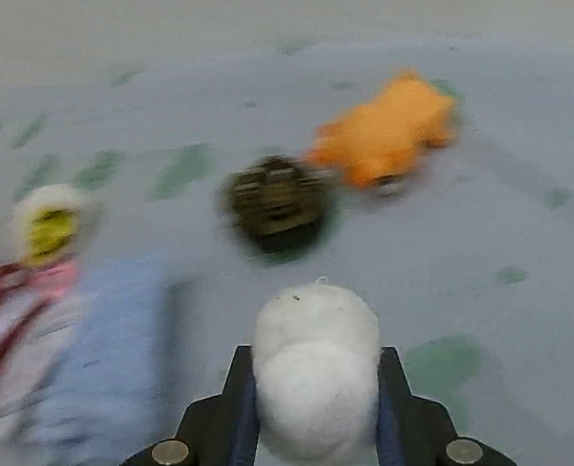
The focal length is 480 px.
estimated 3D distance, pixel (203, 366) to pixel (71, 133) (mm)	346
pixel (259, 55) depth estimate (mm)	416
camera depth of pixel (339, 251) (mm)	240
lens-to-pixel (71, 24) distance (mm)	493
farther item, pixel (305, 450) vs pixel (512, 454)	pixel (512, 454)
